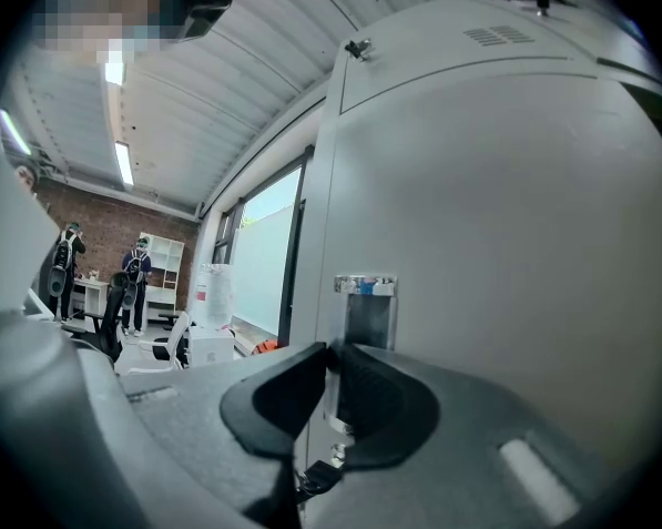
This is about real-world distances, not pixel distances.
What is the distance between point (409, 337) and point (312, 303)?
7.4 cm

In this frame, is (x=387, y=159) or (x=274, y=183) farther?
(x=274, y=183)

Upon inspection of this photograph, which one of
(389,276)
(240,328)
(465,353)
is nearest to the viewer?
(465,353)

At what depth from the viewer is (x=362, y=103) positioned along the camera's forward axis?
5.27 inches

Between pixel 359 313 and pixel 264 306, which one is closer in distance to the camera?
pixel 359 313

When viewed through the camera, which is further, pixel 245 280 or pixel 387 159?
pixel 245 280

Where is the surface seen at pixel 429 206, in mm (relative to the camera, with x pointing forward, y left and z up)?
(83, -55, 32)

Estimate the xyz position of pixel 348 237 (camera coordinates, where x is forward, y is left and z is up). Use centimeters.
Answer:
(11.6, -1.2, 1.9)

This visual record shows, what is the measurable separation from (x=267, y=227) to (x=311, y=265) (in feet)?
6.148

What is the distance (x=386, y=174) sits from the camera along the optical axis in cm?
10.4

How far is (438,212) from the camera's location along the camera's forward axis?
0.260 ft

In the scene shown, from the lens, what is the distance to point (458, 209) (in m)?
0.072

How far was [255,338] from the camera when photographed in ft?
5.415

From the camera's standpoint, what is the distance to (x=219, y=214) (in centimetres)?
309.3

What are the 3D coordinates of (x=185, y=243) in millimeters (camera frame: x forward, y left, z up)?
(3203, 3396, 462)

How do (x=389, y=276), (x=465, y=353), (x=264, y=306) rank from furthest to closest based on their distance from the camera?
(x=264, y=306) → (x=389, y=276) → (x=465, y=353)

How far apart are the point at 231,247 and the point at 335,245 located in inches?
112.07

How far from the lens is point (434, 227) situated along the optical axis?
0.262ft

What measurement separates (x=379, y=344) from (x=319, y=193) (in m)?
0.132

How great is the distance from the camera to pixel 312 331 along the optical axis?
0.399 feet

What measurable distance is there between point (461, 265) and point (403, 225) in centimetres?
3.9

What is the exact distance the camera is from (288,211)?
159.9 centimetres

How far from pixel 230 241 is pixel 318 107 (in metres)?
2.301
